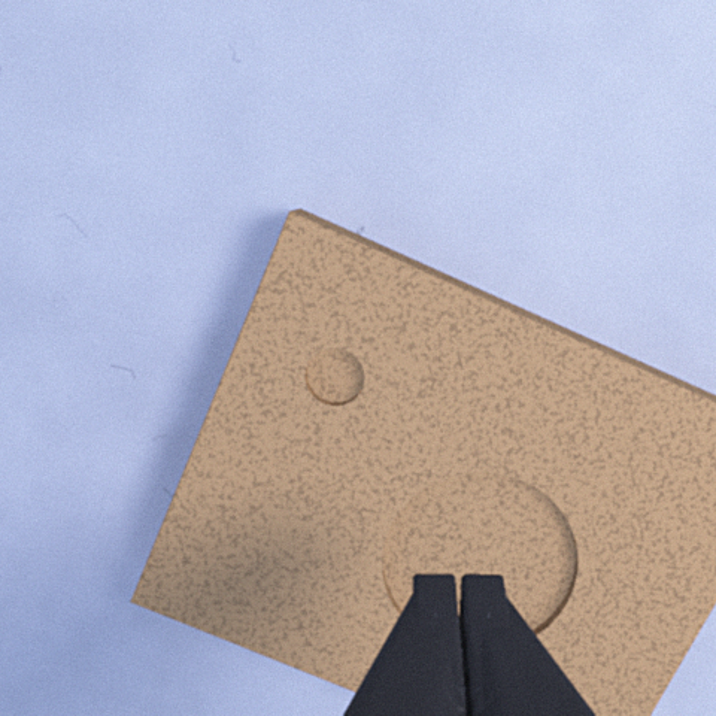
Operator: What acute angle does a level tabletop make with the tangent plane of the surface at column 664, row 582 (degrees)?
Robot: 0
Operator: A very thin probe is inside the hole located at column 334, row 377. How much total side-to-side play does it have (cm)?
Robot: 1.4
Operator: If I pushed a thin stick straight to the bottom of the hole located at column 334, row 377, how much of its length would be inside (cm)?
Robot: 0.3
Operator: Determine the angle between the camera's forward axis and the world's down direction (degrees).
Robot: 13
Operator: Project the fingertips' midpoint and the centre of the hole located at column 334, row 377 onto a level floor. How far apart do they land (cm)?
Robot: 4.2
